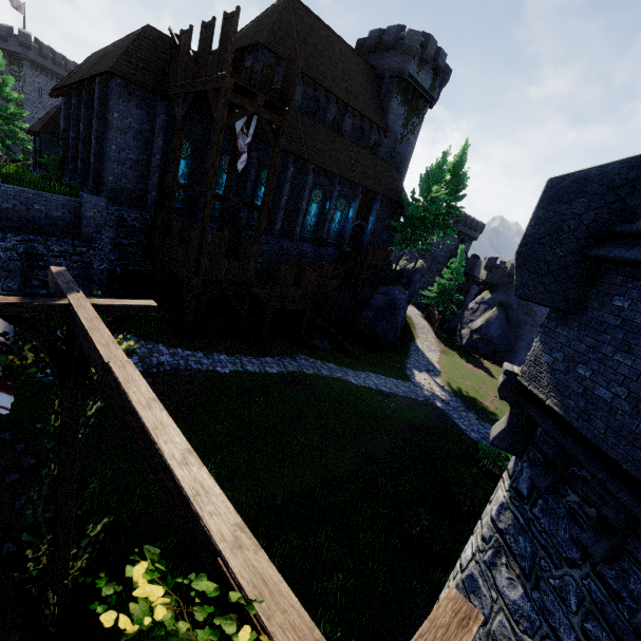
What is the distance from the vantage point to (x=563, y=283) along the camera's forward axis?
4.95 meters

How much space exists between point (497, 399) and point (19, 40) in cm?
7524

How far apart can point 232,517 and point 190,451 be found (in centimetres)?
76

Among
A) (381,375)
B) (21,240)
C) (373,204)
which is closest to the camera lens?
(21,240)

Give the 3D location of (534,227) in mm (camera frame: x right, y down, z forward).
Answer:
(3271, -1413, 5193)

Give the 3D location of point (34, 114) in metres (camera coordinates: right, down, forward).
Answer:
(-44.09, -31.68, 52.34)

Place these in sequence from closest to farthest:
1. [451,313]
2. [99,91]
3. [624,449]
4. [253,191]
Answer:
[624,449] < [99,91] < [253,191] < [451,313]

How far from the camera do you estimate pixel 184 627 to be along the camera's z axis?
1745 millimetres

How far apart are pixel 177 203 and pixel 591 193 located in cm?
2074

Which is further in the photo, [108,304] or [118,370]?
[108,304]

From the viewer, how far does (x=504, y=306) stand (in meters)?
42.3

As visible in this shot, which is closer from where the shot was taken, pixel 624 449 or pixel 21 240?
pixel 624 449

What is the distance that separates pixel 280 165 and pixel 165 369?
1704cm

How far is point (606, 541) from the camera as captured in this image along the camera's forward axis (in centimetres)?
395

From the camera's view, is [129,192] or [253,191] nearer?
[129,192]

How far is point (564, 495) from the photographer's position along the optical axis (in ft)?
15.8

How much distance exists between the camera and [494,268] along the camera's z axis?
4565 centimetres

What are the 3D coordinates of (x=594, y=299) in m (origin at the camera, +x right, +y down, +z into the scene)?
(3.73, -0.28, 4.63)

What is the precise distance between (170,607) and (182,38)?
20.8 metres

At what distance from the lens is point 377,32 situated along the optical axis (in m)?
33.2

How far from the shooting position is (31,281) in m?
15.6

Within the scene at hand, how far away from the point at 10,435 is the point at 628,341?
14.0 meters

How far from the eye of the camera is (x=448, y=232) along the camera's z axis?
3599 cm
